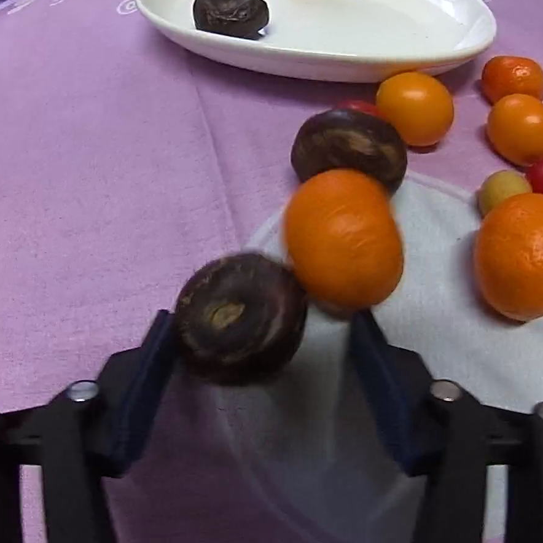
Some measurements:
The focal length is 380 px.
I need to know which is nearer the camera, the white plate or the small orange fruit seen at (338, 226). Should be the small orange fruit.
i need the depth for the cloth seen at (31, 196)
Measure in cm. About 15.4 cm from the camera.
I'd like to know the width of the small orange fruit seen at (338, 226). Measure in cm. It measures about 3.3 cm.
